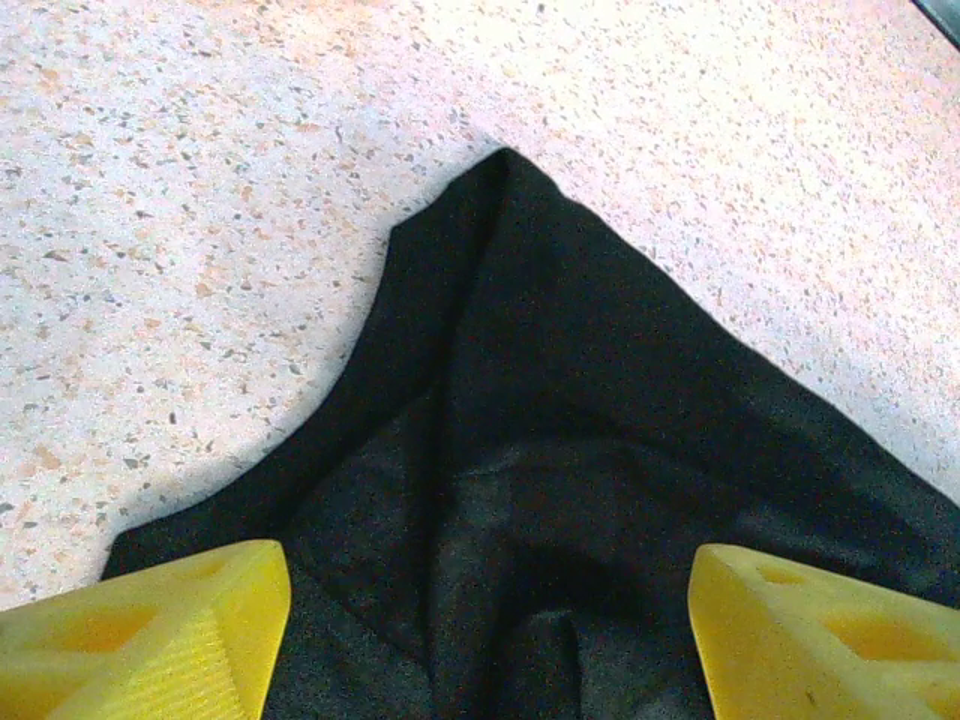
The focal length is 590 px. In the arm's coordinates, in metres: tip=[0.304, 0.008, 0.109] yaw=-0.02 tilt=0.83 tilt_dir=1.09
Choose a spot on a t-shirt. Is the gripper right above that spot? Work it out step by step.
T-shirt: pixel (600, 390)
Spot straight below the gripper: (351, 542)
Offset right in the image ~ 0.092 m
Offset up in the image ~ 0.054 m
Image right, in the arm's axes = (cos(yaw), sin(yaw)) = (cos(-0.02), sin(-0.02)) = (1.000, -0.020)
Image up, in the arm's axes = (-sin(yaw), cos(yaw)) = (0.020, 1.000)
Move = offset right * image right + offset up * image up = 0.092 * (1.000, -0.020) + 0.054 * (0.020, 1.000) = (0.093, 0.052) m
Goal = tip + move = (0.304, 0.008) + (0.093, 0.052) = (0.397, 0.060) m
Length of the move = sqrt(0.093**2 + 0.052**2) = 0.107 m
Lined up (within 0.02 m)? 0.107 >= 0.02, so no
